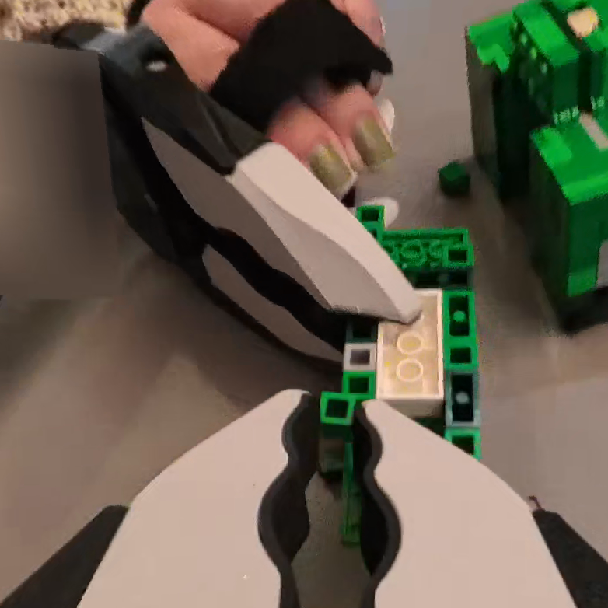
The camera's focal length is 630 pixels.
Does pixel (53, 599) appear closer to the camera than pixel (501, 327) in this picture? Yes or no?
Yes
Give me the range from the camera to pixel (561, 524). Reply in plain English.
It's roughly 85 mm from the lens.
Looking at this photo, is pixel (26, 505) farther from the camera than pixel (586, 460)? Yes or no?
Yes
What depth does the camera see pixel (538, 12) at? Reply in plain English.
Close to 191 mm.
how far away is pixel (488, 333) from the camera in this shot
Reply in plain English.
About 201 mm from the camera.
